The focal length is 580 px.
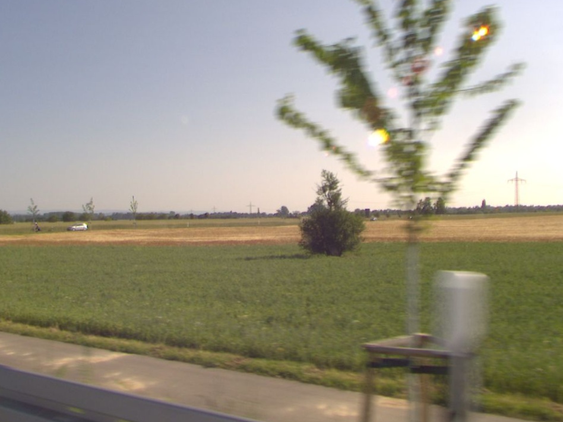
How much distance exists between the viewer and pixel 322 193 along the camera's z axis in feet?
149

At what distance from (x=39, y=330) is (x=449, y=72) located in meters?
16.6

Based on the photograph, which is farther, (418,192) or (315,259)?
(315,259)

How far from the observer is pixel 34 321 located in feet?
63.6

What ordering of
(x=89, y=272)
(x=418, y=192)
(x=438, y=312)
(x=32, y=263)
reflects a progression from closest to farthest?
1. (x=418, y=192)
2. (x=438, y=312)
3. (x=89, y=272)
4. (x=32, y=263)

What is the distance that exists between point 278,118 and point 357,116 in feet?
2.75

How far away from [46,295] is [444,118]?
22.5 metres

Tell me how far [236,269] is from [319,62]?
97.2 ft

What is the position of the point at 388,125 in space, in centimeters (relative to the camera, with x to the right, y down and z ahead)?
(78, -60, 432)

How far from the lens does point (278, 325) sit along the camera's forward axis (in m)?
16.3

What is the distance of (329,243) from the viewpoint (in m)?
43.8

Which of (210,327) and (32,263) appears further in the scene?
(32,263)

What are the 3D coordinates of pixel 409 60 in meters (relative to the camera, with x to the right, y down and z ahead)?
(0.99, -1.12, 4.61)

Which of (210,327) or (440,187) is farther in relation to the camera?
(210,327)

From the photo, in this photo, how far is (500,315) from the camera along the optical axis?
701 inches

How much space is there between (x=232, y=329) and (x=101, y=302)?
8.68 m

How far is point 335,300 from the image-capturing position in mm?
21296

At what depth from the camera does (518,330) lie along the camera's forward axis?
15798 mm

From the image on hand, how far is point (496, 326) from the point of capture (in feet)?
53.0

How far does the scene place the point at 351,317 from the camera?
1740 cm

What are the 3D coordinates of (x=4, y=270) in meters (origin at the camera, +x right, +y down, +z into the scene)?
(-16.61, 3.45, 34.01)

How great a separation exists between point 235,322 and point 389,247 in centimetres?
3524

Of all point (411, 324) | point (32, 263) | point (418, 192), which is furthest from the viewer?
point (32, 263)
